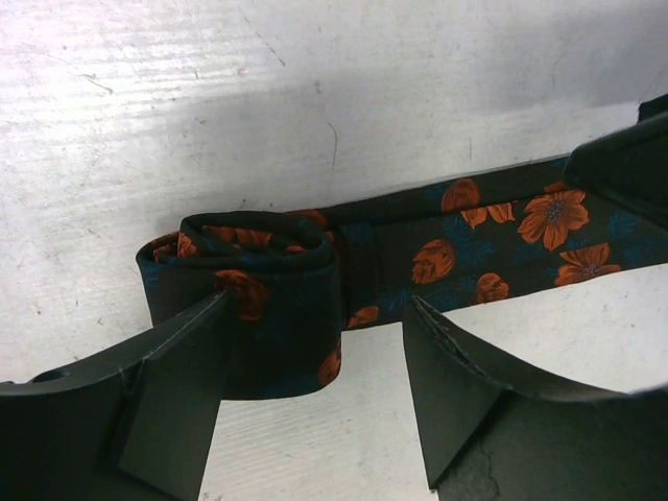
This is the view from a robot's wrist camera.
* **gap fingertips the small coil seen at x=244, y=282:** 2.7 cm.
